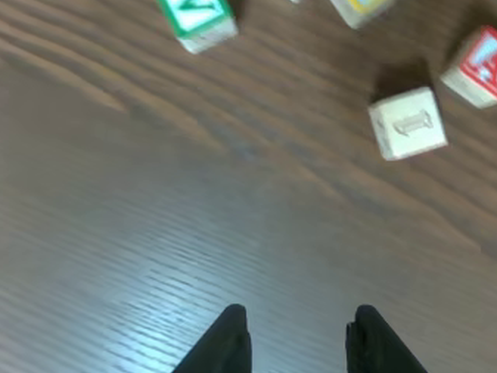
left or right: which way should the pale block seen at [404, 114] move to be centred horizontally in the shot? left
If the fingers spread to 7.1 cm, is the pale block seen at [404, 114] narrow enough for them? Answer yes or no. Yes.
